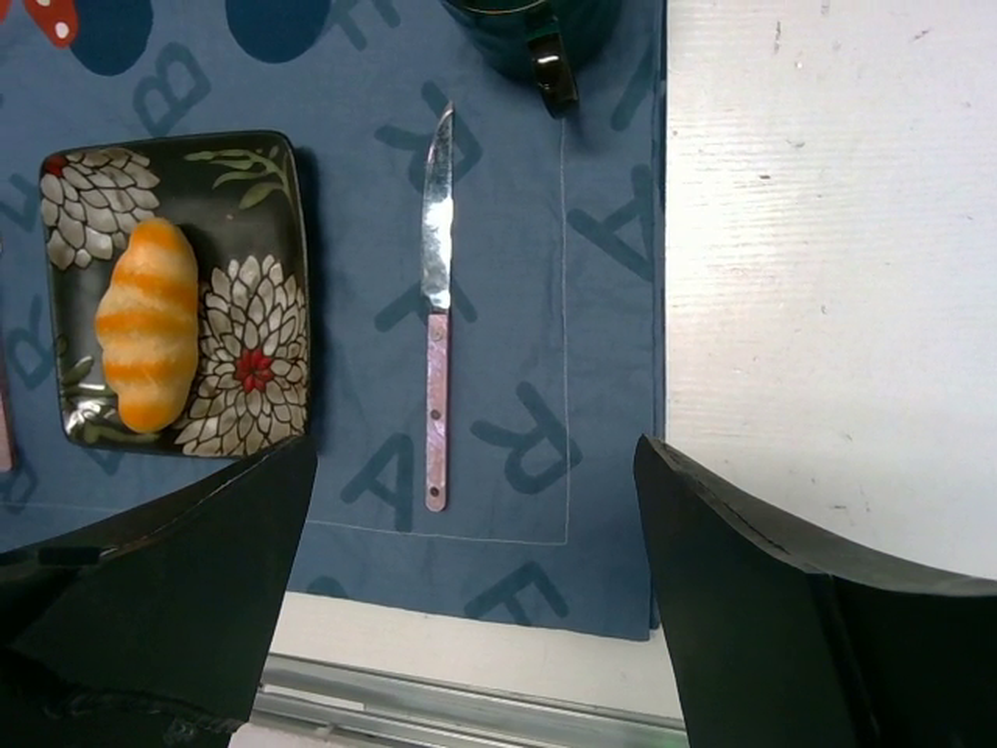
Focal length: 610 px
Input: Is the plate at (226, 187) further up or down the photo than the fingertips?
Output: Up.
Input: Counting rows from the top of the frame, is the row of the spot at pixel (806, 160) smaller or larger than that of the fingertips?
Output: Smaller.
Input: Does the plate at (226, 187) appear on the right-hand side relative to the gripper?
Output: No.
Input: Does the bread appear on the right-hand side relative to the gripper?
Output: No.
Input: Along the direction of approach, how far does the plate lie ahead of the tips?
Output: Approx. 9.6 inches.
